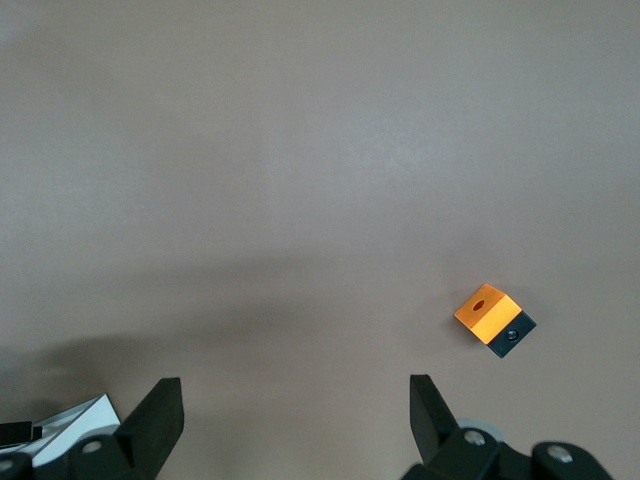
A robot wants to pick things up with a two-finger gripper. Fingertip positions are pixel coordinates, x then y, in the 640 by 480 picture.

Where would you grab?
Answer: [[475, 342], [517, 301]]

